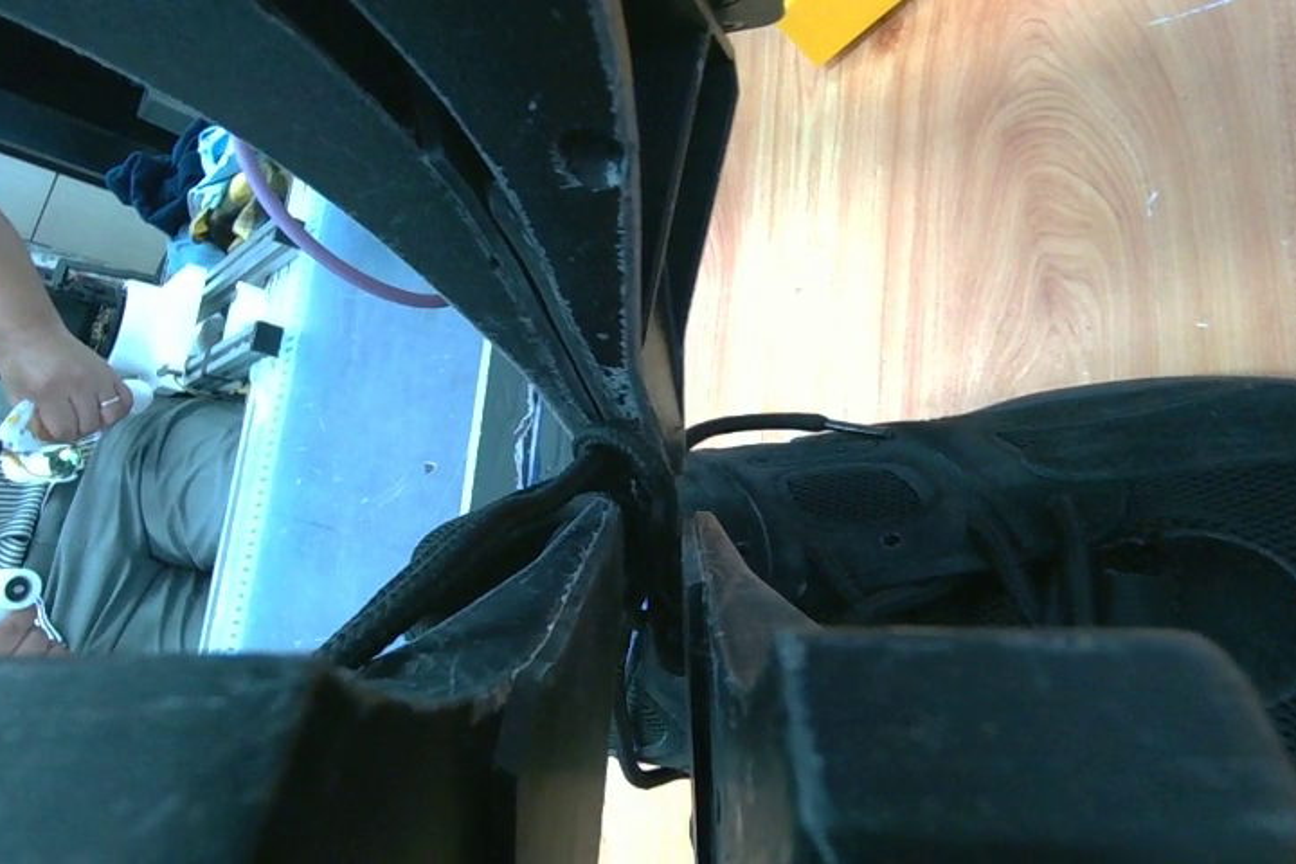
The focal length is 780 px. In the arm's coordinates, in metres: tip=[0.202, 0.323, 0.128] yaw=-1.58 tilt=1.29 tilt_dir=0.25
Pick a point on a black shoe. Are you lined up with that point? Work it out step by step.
Black shoe: pixel (1221, 508)
Spot straight below the gripper: (650, 521)
Offset right in the picture ≈ 0.086 m
Offset up in the picture ≈ -0.003 m
Picture right, in the arm's axes = (cos(yaw), sin(yaw)) = (cos(-1.58), sin(-1.58)) = (-0.009, -1.000)
Picture up, in the arm's axes = (-sin(yaw), cos(yaw)) = (1.000, -0.009)
Move = offset right × picture right + offset up × picture up = 0.086 × (-0.009, -1.000) + (-0.003) × (1.000, -0.009) = (-0.004, -0.086) m
Goal = tip + move = (0.202, 0.323) + (-0.004, -0.086) = (0.198, 0.237) m
Distance to move = √((-0.004)² + (-0.086)²) = 0.086 m
Lined up (within 0.02 m)? 0.086 ≥ 0.02, so no
